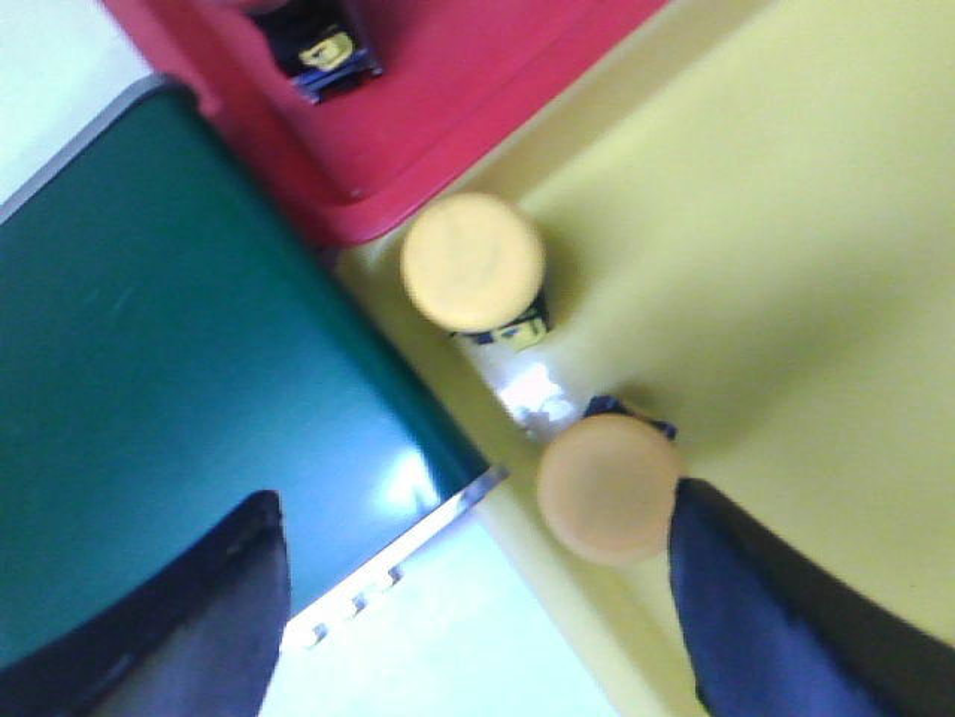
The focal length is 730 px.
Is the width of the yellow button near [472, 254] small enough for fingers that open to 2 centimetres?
nope

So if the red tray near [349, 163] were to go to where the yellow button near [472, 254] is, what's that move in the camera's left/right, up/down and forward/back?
4.7 centimetres right; 4.4 centimetres down; 8.5 centimetres back

